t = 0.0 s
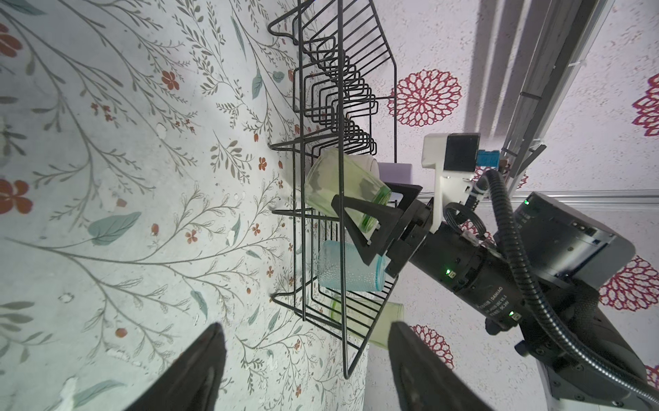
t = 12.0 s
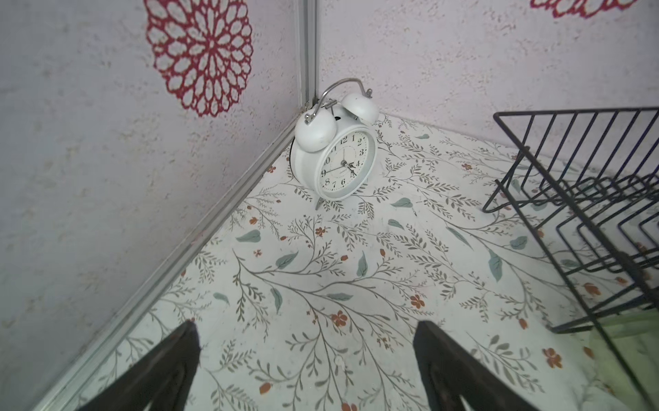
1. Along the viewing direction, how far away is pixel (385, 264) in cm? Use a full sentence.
Pixel (385, 264) appears at a camera distance of 28.6 centimeters.
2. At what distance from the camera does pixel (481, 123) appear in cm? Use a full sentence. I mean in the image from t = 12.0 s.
In camera coordinates, pixel (481, 123) has a depth of 44.0 centimeters.
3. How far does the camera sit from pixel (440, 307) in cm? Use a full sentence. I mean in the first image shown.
Pixel (440, 307) sits 79.0 centimeters from the camera.
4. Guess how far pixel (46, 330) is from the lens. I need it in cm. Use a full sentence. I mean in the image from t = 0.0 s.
Seen from the camera, pixel (46, 330) lies at a depth of 13.4 centimeters.
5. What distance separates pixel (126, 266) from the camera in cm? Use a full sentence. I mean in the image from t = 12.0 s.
Pixel (126, 266) appears at a camera distance of 29.7 centimeters.
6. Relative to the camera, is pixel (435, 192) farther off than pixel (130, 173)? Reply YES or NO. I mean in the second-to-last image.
YES
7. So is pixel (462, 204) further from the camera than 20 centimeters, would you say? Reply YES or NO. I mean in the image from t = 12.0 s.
YES
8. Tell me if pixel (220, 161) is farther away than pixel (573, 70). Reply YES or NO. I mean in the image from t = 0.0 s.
NO
